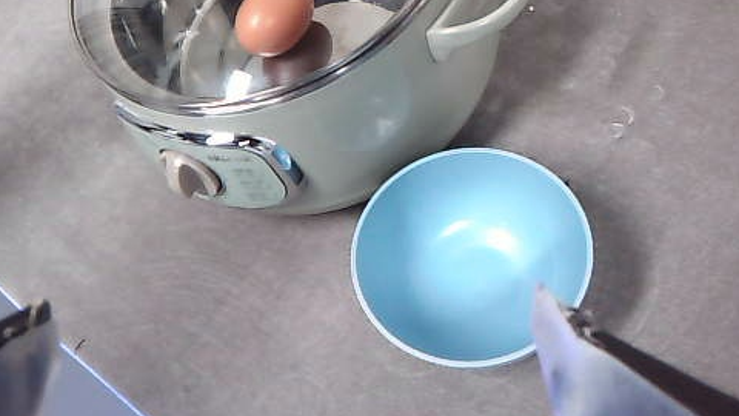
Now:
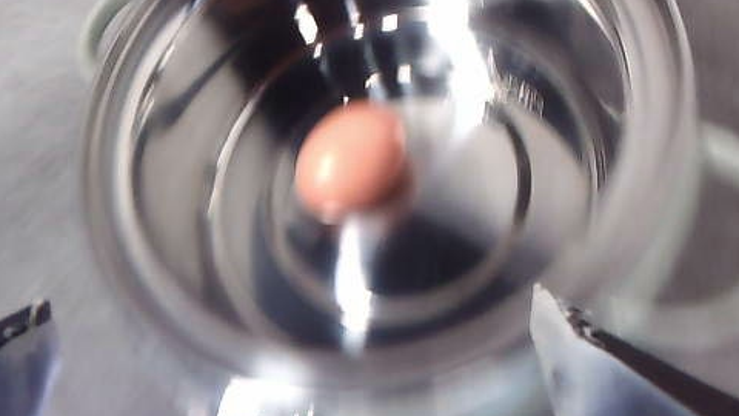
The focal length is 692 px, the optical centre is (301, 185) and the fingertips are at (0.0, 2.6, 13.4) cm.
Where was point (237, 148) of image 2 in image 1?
[201, 27]
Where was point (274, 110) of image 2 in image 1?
[227, 2]
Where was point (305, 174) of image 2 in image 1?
[246, 23]
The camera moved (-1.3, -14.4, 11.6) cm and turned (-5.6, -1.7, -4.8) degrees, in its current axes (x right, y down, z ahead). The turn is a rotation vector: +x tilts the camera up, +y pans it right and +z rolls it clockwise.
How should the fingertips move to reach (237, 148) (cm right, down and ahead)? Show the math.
Match in image 1: (201, 27)
Lens distortion: small
With the camera's turn undone = (201, 27) rotated by (5.6, 1.7, 4.8) degrees = (236, -52)
Shift in y = -52 - 148 = -200 px
Pixels from centre = -52 - 185 = -237 px
Depth = (focal length · move down - pixels from centre · move ahead) / shift = (692 · (-14.4) - (-237) · 11.6) / (-200) = (-9964.8 - (-2749.2)) / (-200) = -7215.6 / (-200) = 36.1 cm
Right of the camera = (x - centre x) · depth / focal length = (237 - 301) · 36.1 / 692 = -3.3 cm
Down from the camera = (y - centre y) · depth / focal length = (148 - 185) · 36.1 / 692 = -1.9 cm
Offset = (right, down, depth) - fingertips = (-3.3, -1.9, 36.1) - (0.0, 2.6, 13.4) = (-3.3, -4.5, 22.7) cm
Between the fingers? no
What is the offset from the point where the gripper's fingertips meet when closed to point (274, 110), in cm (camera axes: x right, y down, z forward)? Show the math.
Match in image 1: (227, 2)
Lens distortion: small
With the camera's turn undone = (227, 2) rotated by (5.6, 1.7, 4.8) degrees = (265, -77)
Shift in y = -77 - 110 = -187 px
Pixels from centre = -77 - 185 = -262 px
Depth = (focal length · move down - pixels from centre · move ahead) / shift = (692 · (-14.4) - (-262) · 11.6) / (-187) = (-9964.8 - (-3039.2)) / (-187) = -6925.6 / (-187) = 37.0 cm
Right of the camera = (x - centre x) · depth / focal length = (274 - 301) · 37.0 / 692 = -1.4 cm
Down from the camera = (y - centre y) · depth / focal length = (110 - 185) · 37.0 / 692 = -4.0 cm
Offset = (right, down, depth) - fingertips = (-1.4, -4.0, 37.0) - (0.0, 2.6, 13.4) = (-1.4, -6.6, 23.6) cm
Between the fingers? no
